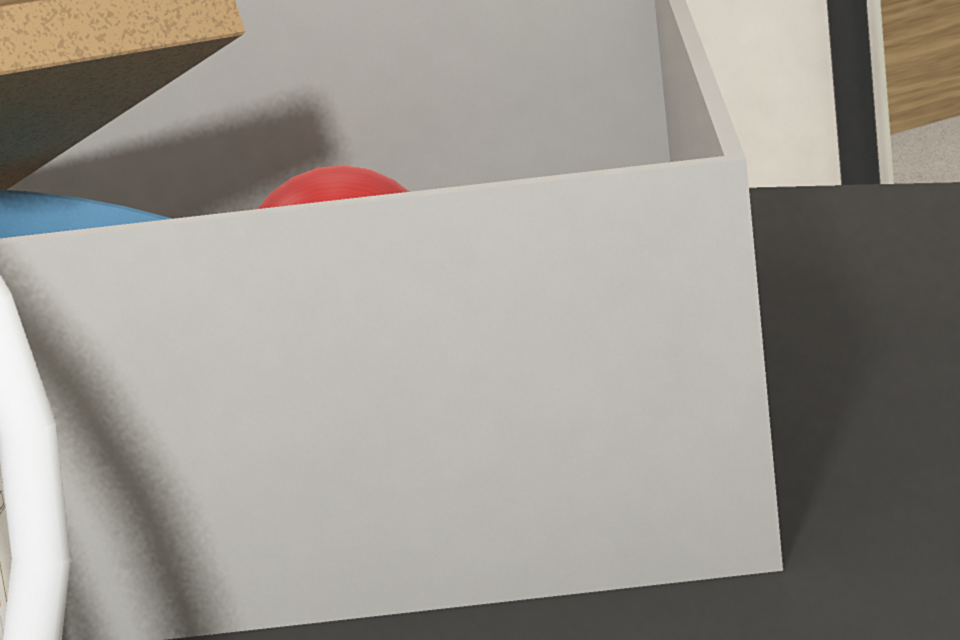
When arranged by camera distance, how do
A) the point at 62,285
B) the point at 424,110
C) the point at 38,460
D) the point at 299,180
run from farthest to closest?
the point at 424,110
the point at 299,180
the point at 62,285
the point at 38,460

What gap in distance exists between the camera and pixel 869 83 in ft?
7.113

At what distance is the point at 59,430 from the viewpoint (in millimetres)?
856

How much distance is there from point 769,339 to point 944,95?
3771 millimetres

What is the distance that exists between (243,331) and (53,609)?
159 millimetres

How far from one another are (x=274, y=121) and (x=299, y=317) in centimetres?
29.6

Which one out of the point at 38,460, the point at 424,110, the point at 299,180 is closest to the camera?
the point at 38,460

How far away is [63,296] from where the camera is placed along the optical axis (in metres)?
0.844

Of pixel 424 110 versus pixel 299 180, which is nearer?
pixel 299 180

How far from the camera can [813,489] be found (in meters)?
0.928

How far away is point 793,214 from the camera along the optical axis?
119.6 cm

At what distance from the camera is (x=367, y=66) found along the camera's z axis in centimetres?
112.7

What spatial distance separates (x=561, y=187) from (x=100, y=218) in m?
0.253

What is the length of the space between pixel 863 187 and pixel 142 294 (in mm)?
449

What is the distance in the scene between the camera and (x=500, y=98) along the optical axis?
1132 mm

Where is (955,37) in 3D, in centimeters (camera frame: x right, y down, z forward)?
(72.5, -43.0, 475.3)

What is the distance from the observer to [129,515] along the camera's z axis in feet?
2.834

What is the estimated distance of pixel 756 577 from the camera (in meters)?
0.871

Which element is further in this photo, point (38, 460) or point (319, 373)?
point (319, 373)

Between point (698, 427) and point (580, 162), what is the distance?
0.969 feet

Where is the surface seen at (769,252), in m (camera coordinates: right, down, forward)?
(0.107, -0.025, 1.154)

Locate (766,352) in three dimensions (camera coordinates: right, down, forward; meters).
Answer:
(0.096, 0.011, 1.049)

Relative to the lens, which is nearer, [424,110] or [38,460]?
[38,460]
